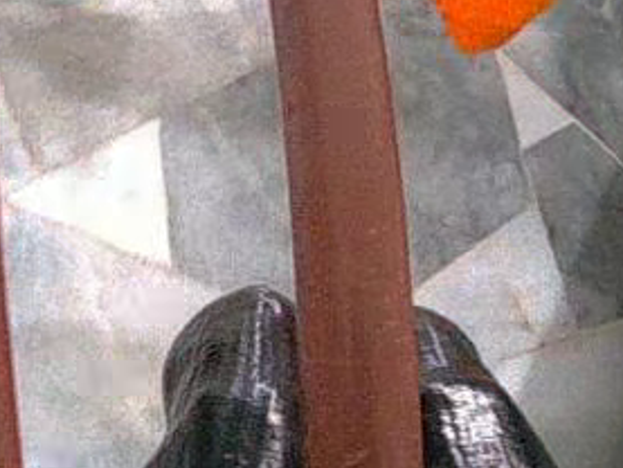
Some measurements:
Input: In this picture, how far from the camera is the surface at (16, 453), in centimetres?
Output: 13 cm.
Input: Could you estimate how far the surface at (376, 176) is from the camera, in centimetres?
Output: 7 cm.
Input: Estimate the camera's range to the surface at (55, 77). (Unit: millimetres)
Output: 903 mm.
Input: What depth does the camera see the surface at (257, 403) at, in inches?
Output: 3 in.
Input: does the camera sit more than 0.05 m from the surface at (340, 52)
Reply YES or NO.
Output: YES.
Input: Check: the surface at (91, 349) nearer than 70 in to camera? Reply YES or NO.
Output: YES.
